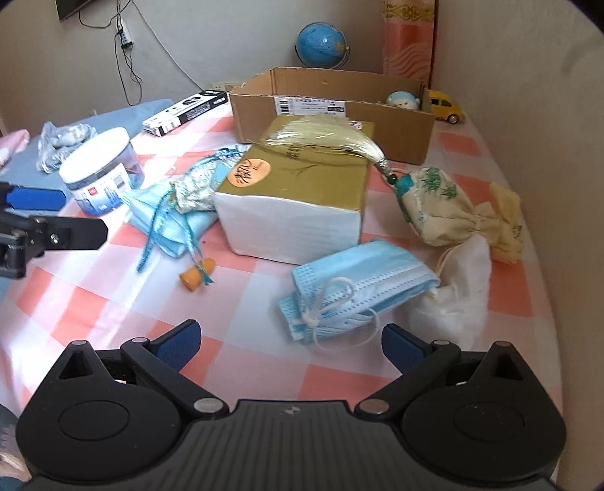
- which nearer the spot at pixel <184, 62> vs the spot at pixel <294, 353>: spot at pixel <294, 353>
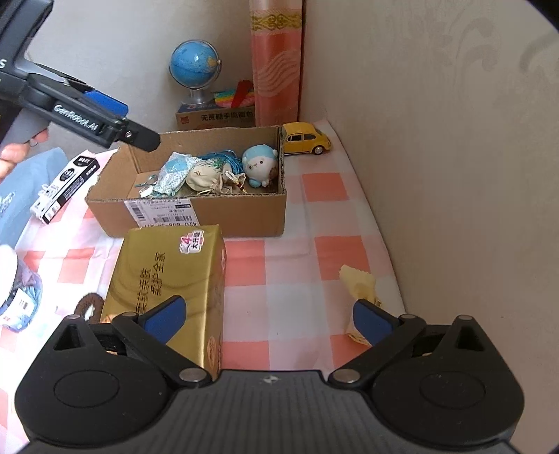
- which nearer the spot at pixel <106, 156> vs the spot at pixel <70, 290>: spot at pixel <70, 290>
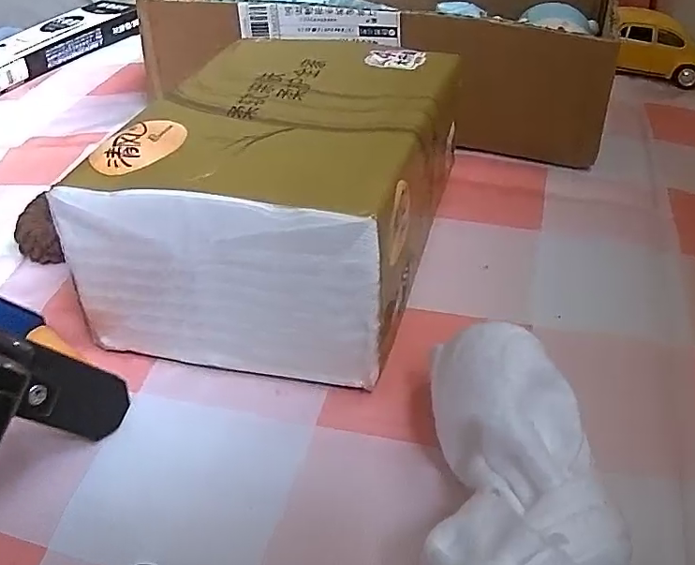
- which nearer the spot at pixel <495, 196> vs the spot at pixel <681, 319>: spot at pixel <681, 319>
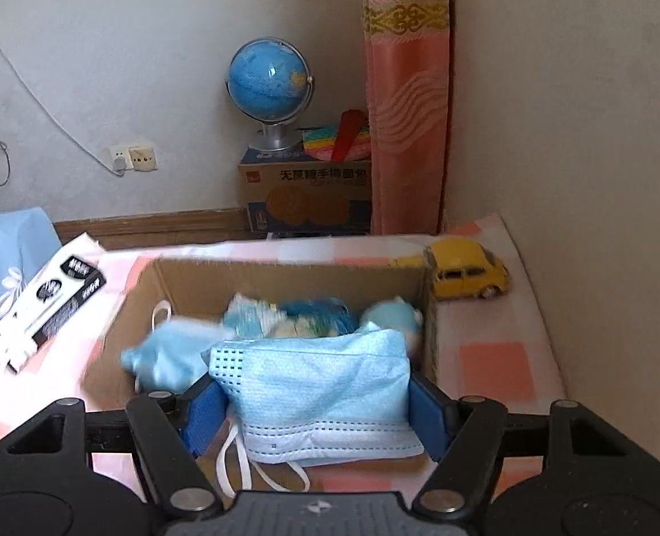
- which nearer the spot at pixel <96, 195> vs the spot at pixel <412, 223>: spot at pixel <412, 223>
